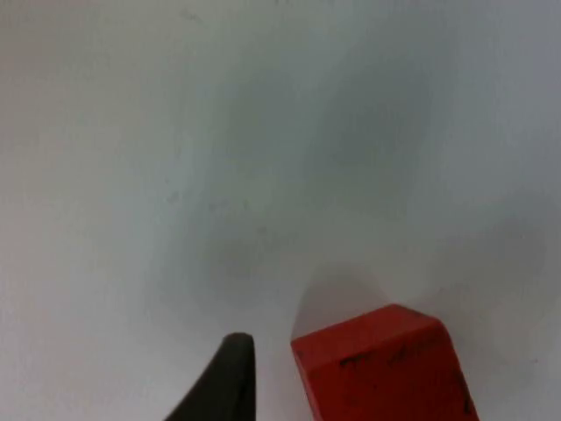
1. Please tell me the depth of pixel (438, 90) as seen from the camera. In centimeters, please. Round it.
about 24 centimeters
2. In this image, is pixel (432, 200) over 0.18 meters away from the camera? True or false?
true
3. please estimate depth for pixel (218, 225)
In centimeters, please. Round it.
about 22 centimeters
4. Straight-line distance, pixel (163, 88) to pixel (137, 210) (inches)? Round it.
about 2 inches
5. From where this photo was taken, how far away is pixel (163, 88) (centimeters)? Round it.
about 23 centimeters
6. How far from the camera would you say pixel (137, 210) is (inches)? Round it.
about 9 inches
